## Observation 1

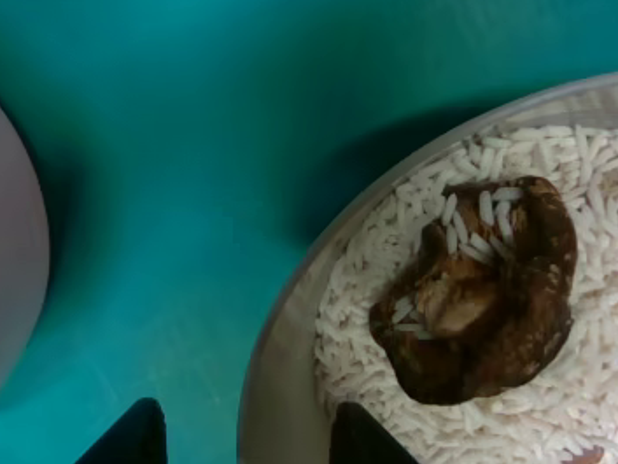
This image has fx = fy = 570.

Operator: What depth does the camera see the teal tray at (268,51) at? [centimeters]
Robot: 12.3
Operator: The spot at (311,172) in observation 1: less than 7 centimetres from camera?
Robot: no
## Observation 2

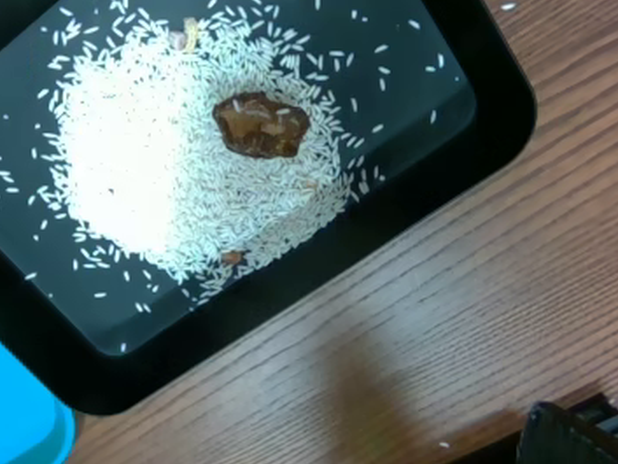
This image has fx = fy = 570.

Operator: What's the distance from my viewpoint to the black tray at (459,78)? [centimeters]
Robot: 28.9
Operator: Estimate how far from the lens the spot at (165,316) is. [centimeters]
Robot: 31.7
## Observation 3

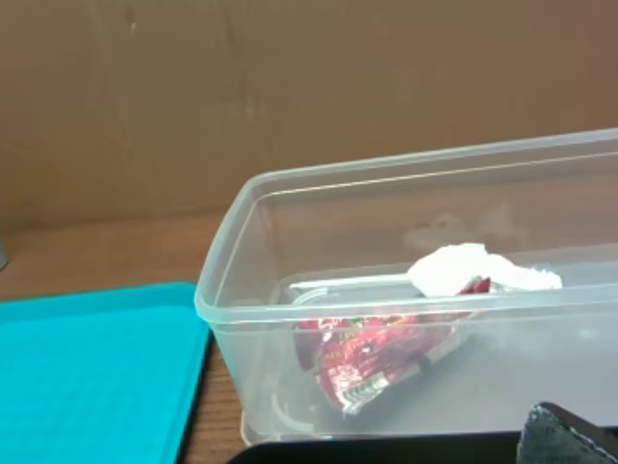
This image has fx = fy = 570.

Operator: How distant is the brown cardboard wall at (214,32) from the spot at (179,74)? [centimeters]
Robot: 6.0
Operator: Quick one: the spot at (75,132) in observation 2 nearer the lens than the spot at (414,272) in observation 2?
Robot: yes
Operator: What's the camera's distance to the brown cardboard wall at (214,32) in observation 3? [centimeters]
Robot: 56.8
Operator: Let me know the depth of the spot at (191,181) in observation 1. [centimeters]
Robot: 13.2
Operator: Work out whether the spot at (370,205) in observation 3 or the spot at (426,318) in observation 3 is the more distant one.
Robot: spot at (370,205) in observation 3
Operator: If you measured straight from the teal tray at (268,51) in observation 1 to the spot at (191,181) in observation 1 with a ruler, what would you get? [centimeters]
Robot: 3.4
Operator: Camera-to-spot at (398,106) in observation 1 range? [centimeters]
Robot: 12.5
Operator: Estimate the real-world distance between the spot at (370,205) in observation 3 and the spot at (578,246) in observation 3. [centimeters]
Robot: 15.7
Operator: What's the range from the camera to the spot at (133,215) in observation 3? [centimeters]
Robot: 68.3
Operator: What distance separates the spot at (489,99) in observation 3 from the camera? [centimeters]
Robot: 57.5
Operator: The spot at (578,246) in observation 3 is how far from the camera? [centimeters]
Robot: 44.9
